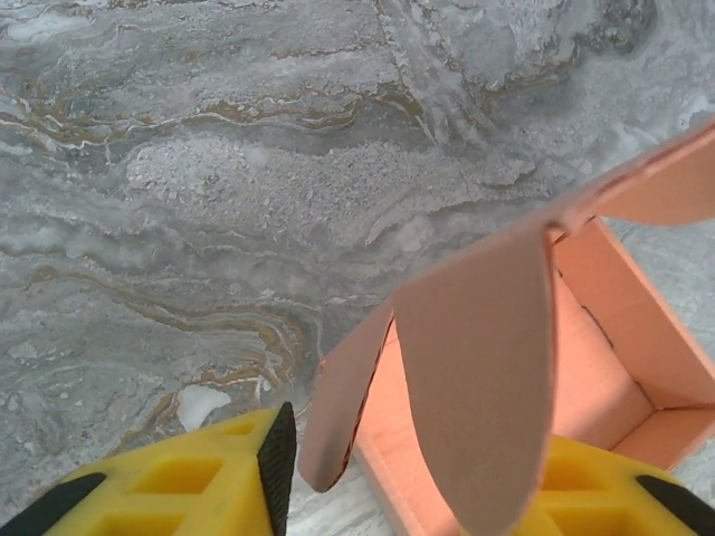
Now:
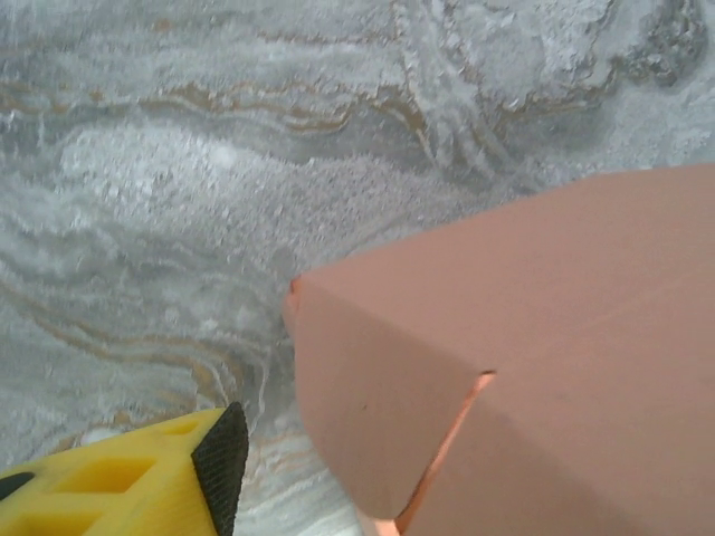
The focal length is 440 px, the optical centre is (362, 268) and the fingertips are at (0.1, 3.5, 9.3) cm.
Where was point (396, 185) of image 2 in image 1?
[405, 163]
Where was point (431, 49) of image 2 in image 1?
[417, 48]
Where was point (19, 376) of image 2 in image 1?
[120, 350]
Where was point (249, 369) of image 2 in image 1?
[305, 325]
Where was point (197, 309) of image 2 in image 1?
[255, 282]
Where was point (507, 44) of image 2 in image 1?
[481, 35]
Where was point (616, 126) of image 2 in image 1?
[586, 92]
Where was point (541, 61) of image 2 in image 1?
[513, 46]
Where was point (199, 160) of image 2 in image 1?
[238, 161]
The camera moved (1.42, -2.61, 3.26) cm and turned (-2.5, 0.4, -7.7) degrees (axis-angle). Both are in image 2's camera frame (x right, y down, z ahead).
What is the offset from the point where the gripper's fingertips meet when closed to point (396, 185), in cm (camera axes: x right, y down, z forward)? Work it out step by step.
Same point in image 1: (405, 163)
Lens distortion: small
Without the rotation = (405, 163) rotated by (2.5, -0.4, 7.7) degrees = (417, 149)
Disparity in y = 149 - 185 = -36 px
Pixels from centre = 149 - 268 = -119 px
Depth = (focal length * move down - pixels from centre * move ahead) / disparity = (440 * (-2.61) - (-119) * 3.26) / (-36) = (-1148.4 - (-387.94)) / (-36) = -760.46 / (-36) = 21.1 cm
Right of the camera = (x - centre x) * depth / focal length = (396 - 362) * 21.1 / 440 = 1.6 cm
Down from the camera = (y - centre y) * depth / focal length = (185 - 268) * 21.1 / 440 = -4.0 cm
Offset = (right, down, depth) - fingertips = (1.6, -4.0, 21.1) - (0.1, 3.5, 9.3) = (1.5, -7.5, 11.8) cm
If I closed now, would that point be between the fingertips? no
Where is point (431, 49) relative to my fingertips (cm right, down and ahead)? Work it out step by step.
Same point in image 1: (417, 48)
Lens distortion: small
Without the rotation = (417, 48) rotated by (2.5, -0.4, 7.7) degrees = (446, 33)
Disparity in y = 33 - 49 = -16 px
Pixels from centre = 33 - 268 = -235 px
Depth = (focal length * move down - pixels from centre * move ahead) / disparity = (440 * (-2.61) - (-235) * 3.26) / (-16) = (-1148.4 - (-766.1)) / (-16) = -382.3 / (-16) = 23.9 cm
Right of the camera ~ 3.8 cm
Down from the camera ~ -12.0 cm
Offset = (right, down, depth) - fingertips = (3.8, -12.0, 23.9) - (0.1, 3.5, 9.3) = (3.7, -15.5, 14.6) cm
If I closed now, would that point be between the fingertips? no
